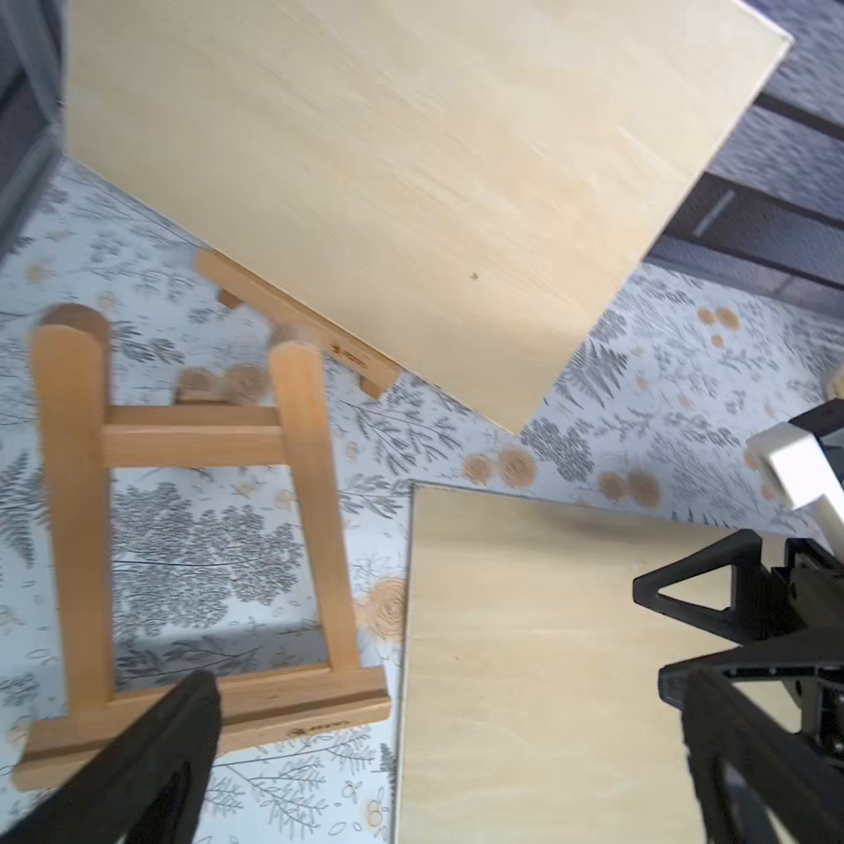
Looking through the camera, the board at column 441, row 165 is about 0.328 m away.
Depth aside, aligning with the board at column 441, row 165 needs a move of 0.003 m left and 0.086 m up.
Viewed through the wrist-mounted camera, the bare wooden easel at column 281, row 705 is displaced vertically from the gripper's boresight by 0.179 m down.
